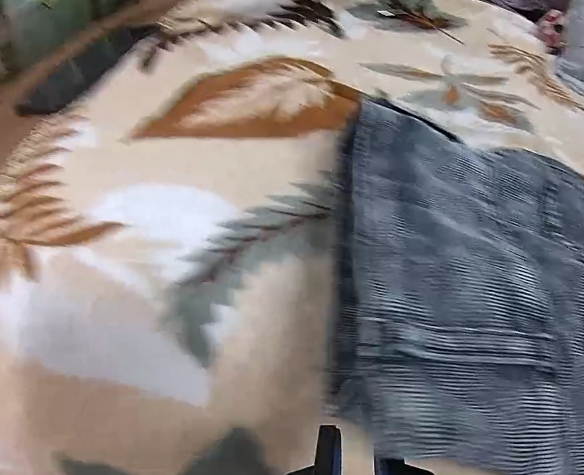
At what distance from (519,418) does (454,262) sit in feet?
0.22

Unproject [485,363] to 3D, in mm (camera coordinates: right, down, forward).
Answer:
(70, 44, 131)

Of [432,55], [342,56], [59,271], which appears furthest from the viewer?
[432,55]

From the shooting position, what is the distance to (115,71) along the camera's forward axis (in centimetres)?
29.9

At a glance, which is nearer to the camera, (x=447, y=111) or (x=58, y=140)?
(x=58, y=140)

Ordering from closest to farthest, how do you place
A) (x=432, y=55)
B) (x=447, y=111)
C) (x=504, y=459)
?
(x=504, y=459) → (x=447, y=111) → (x=432, y=55)

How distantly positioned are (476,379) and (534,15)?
2.415ft

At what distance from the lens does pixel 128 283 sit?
0.599 ft

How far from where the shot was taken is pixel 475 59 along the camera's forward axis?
41.0 centimetres

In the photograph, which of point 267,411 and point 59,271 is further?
point 59,271

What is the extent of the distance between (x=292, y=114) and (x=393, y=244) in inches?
5.60

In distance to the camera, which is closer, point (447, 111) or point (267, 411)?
point (267, 411)

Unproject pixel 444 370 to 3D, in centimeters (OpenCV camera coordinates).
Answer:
(5.4, 4.6, 13.1)

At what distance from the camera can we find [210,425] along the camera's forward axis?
0.500 feet

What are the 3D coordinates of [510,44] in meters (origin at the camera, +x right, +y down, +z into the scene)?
(0.289, -0.296, 0.475)

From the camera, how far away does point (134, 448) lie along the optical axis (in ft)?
0.49

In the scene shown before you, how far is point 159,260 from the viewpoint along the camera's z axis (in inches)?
7.50

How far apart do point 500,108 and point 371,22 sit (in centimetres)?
19.3

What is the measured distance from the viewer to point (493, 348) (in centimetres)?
13.4

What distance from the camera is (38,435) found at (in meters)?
0.15

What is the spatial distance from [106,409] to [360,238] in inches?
5.19

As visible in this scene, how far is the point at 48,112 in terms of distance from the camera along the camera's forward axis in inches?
10.82
